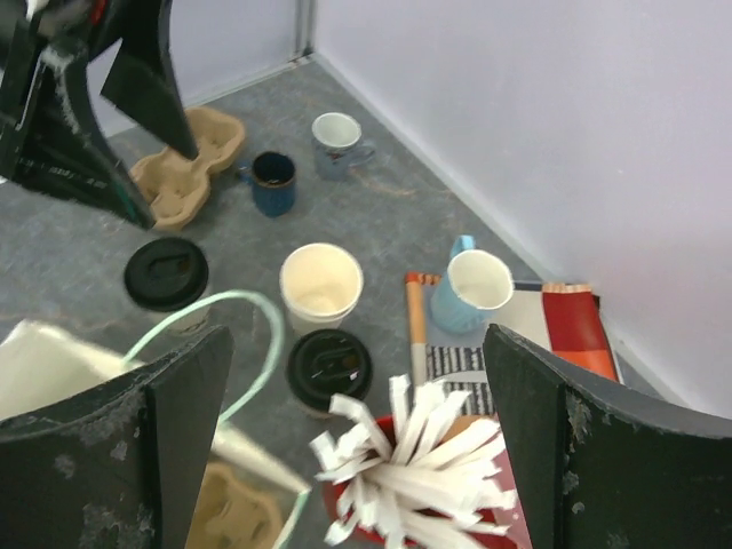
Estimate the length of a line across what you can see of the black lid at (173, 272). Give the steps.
Actual span ≈ 8.4 cm
Opposite edges: (126, 288), (206, 261)
Span in pixels = √((206 - 126)² + (288 - 261)²) = 84 px
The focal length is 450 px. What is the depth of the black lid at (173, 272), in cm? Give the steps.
Distance from the camera = focal length × actual span / span in pixels = 450 × 8.4 / 84 = 45.0 cm
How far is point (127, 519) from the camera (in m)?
0.08
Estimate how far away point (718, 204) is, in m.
0.50
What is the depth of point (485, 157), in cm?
71.1
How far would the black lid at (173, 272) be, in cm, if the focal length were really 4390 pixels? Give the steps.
Distance from the camera = focal length × actual span / span in pixels = 4390 × 8.4 / 84 = 439.0 cm
